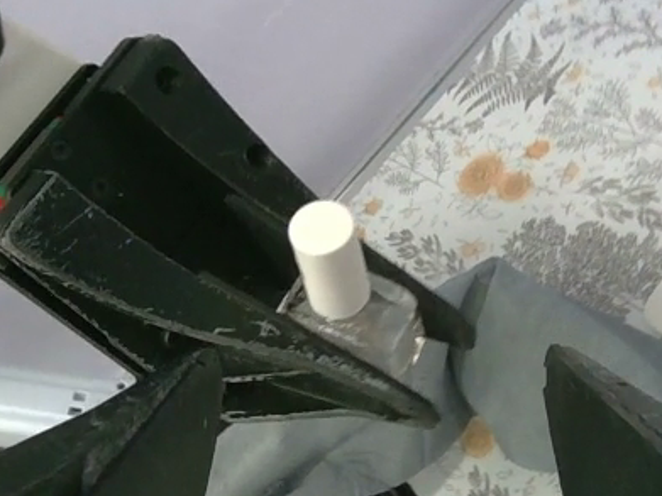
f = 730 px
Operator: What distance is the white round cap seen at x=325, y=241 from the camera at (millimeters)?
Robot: It's roughly 171 millimeters from the lens.
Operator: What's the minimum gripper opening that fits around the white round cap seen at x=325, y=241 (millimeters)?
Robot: Close to 15 millimeters.
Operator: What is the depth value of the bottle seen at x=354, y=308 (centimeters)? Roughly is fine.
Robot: I'd say 19 centimeters.
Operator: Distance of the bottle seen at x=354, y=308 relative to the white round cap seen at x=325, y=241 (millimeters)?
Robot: I get 27 millimeters.
